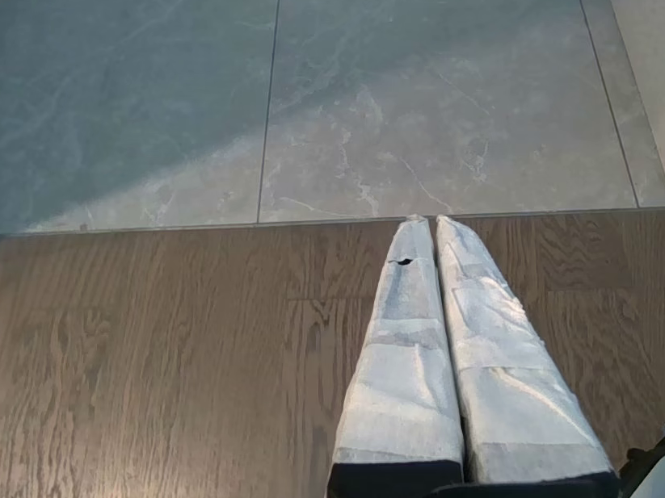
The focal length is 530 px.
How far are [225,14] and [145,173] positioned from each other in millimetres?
402

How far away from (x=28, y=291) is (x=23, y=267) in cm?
4.6

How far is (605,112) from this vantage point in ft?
2.93

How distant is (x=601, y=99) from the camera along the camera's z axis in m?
0.91

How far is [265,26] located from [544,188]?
25.15 inches

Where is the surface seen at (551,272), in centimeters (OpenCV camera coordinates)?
(33.3, 3.6, 77.0)

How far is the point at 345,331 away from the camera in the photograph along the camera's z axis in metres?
0.77

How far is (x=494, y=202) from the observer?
2.742 feet

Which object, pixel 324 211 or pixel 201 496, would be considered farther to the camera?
pixel 324 211

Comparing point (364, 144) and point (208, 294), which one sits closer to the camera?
point (208, 294)

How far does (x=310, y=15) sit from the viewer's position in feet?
3.55

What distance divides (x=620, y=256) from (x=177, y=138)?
2.529 feet

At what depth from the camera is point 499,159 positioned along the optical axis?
0.87 metres

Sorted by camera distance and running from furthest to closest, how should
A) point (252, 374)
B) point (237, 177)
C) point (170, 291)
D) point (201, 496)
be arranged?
1. point (237, 177)
2. point (170, 291)
3. point (252, 374)
4. point (201, 496)

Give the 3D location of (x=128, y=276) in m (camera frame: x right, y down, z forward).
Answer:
(-0.314, 0.044, 0.850)

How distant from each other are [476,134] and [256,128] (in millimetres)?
388

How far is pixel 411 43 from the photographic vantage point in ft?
3.34

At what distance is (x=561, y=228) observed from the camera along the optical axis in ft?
2.63

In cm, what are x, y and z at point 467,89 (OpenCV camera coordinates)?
(24.7, -29.1, 95.0)

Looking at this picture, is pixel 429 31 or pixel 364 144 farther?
pixel 429 31

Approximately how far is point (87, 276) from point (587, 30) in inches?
39.55

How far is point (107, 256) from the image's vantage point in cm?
87.1

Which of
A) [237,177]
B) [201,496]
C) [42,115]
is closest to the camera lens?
[201,496]
